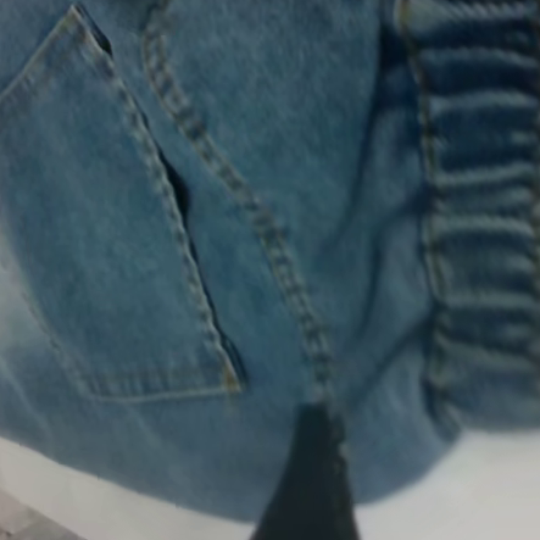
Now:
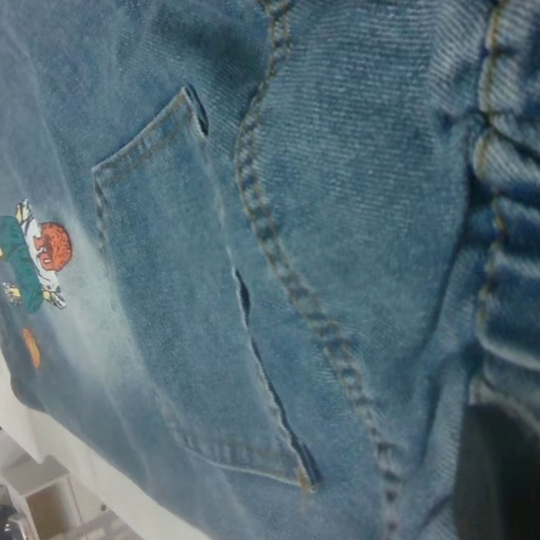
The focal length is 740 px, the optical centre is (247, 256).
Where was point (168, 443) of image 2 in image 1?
[69, 396]
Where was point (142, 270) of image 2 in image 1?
[36, 216]
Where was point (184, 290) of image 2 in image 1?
[84, 229]
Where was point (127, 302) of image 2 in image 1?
[21, 254]
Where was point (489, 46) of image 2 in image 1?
out of view
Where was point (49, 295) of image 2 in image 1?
out of view
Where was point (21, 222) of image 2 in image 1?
out of view
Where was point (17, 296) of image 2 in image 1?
out of view
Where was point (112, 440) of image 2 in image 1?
[4, 412]
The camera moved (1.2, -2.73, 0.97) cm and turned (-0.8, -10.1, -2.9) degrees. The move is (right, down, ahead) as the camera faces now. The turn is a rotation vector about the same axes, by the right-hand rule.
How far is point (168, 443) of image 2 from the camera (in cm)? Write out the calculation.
In image 1: (69, 396)
Lens distortion: small
Without the rotation = (69, 396) rotated by (0.8, 10.1, 2.9) degrees = (197, 376)
Disparity in y = 376 - 443 = -67 px
Pixels from centre = 376 - 256 = 120 px
Depth = (focal length * move down - pixels from centre * move ahead) / disparity = (740 * (-2.73) - 120 * 0.97) / (-67) = (-2020.2 - 116.4) / (-67) = -2136.6 / (-67) = 31.9 cm
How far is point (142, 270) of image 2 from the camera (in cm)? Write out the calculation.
In image 1: (36, 216)
Lens distortion: small
Without the rotation = (36, 216) rotated by (0.8, 10.1, 2.9) degrees = (174, 200)
Disparity in y = 200 - 270 = -70 px
Pixels from centre = 200 - 256 = -56 px
Depth = (focal length * move down - pixels from centre * move ahead) / disparity = (740 * (-2.73) - (-56) * 0.97) / (-70) = (-2020.2 - (-54.32)) / (-70) = -1965.88 / (-70) = 28.1 cm
